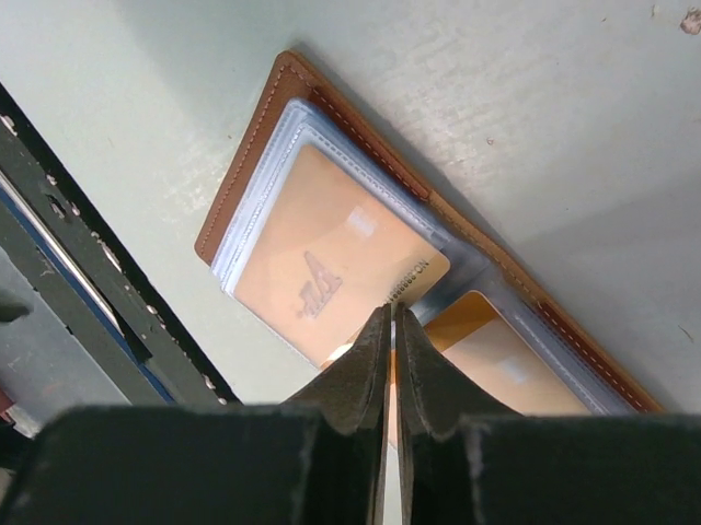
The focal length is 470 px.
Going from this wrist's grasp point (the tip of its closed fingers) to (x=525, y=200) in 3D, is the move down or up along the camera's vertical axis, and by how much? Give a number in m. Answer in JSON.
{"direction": "up", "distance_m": 0.033}

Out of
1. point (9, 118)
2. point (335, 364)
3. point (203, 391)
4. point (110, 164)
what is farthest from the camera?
point (203, 391)

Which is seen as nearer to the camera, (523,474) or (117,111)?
(523,474)

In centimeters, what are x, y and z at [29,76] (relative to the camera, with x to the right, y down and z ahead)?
(-13.6, -8.0, 21.4)

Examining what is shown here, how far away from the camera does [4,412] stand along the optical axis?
0.604 m

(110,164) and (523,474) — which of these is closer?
(523,474)

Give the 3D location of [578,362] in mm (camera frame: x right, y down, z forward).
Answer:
(64, 28, 127)

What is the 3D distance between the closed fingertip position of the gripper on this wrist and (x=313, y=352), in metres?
0.050

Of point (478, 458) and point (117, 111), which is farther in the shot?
point (117, 111)

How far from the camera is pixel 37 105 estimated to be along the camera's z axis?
223 millimetres

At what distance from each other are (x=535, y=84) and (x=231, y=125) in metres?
0.101

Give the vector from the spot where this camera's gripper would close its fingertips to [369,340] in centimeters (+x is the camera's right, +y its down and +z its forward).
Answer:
(-0.9, 0.1, -3.8)

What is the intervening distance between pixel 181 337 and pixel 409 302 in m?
0.168

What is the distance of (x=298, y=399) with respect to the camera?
0.081 meters

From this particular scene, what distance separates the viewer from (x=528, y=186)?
0.380 feet

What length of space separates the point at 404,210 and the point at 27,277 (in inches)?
12.02

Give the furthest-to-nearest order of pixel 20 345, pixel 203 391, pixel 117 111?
pixel 20 345, pixel 203 391, pixel 117 111

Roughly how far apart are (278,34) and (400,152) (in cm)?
4.7

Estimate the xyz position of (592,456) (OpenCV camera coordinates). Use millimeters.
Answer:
(16, 13, 30)

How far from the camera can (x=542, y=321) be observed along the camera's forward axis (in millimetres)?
128

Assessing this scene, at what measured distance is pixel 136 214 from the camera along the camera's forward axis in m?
0.227

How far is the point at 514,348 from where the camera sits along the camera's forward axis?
5.22 inches

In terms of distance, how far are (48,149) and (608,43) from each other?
0.247 m

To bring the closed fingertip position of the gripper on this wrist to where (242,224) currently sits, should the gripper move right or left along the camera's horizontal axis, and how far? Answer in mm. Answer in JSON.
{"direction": "left", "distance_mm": 51}

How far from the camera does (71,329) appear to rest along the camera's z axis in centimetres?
34.3

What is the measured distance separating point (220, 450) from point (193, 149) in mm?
165

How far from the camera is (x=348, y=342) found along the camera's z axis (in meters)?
0.172
